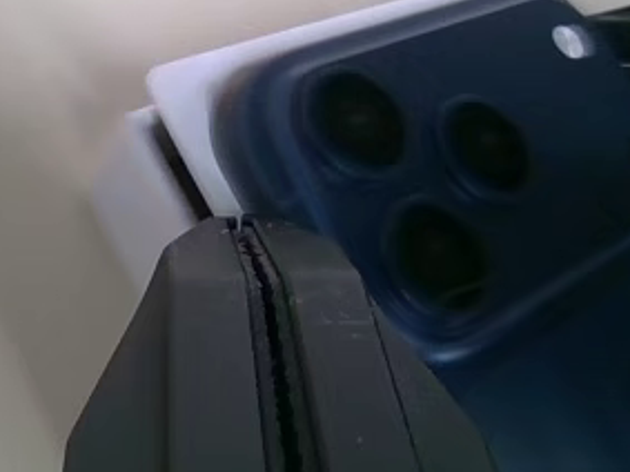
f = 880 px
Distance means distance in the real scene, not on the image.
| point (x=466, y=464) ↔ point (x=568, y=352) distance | 6 cm. |
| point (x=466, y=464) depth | 7 cm. |
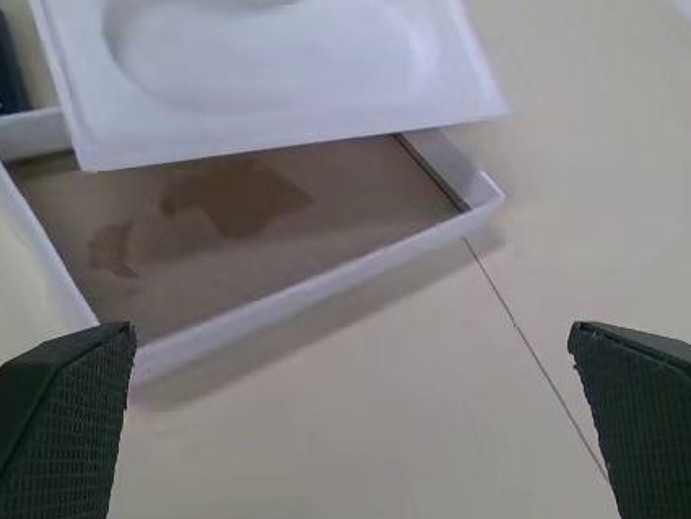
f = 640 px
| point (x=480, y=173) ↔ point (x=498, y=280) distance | 5 cm. |
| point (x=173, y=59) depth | 20 cm. |
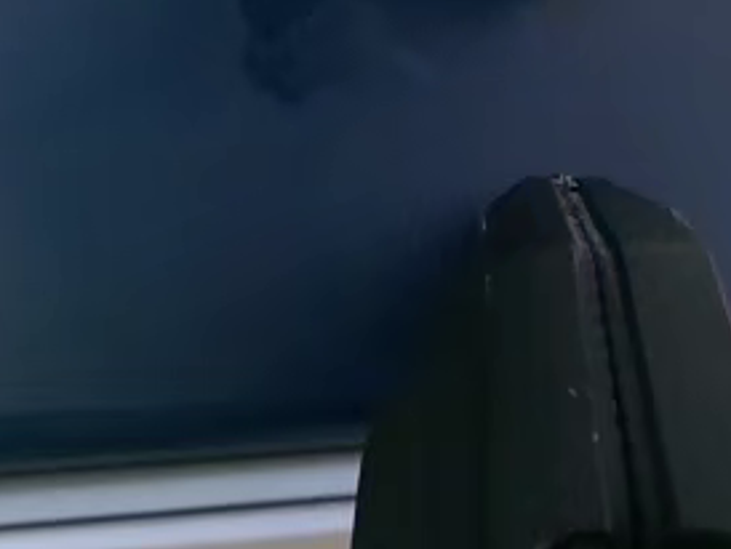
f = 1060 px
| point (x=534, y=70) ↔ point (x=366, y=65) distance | 2 cm. |
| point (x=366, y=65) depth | 10 cm. |
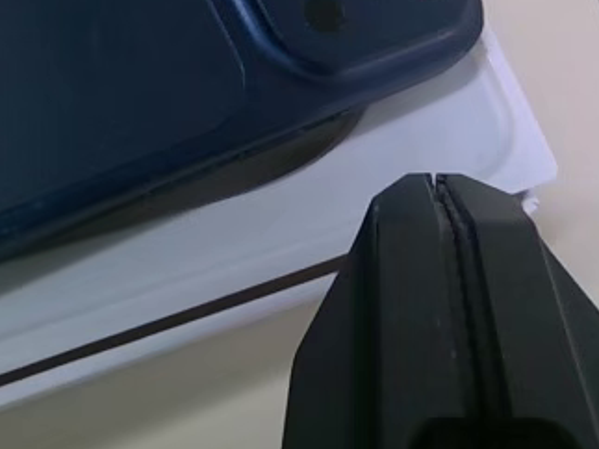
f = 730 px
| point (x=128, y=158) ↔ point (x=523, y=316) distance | 6 cm. |
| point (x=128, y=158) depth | 10 cm. |
